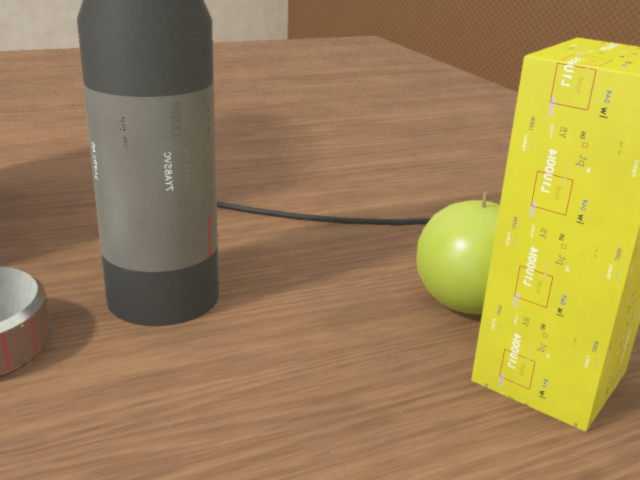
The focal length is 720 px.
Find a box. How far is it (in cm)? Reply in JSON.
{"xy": [567, 235], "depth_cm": 35.6}
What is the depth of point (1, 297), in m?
0.420
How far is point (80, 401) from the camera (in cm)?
39.3
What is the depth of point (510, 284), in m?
0.385
